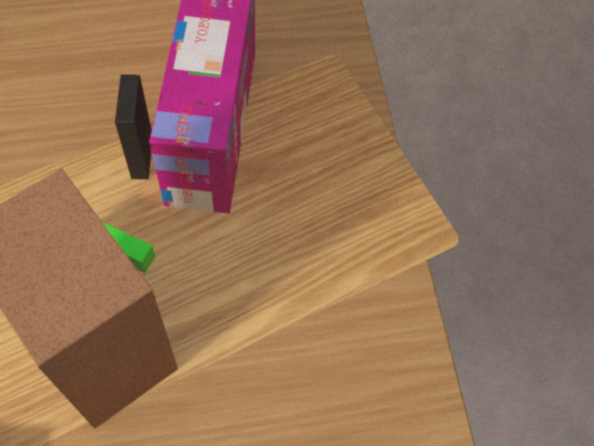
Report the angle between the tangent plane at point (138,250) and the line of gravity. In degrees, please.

approx. 90 degrees

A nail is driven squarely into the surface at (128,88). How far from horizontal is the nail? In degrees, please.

approx. 90 degrees

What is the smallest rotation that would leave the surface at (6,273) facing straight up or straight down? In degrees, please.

approx. 0 degrees

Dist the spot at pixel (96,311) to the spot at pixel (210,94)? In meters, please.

approx. 0.233 metres

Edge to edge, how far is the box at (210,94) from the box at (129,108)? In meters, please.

approx. 0.019 metres

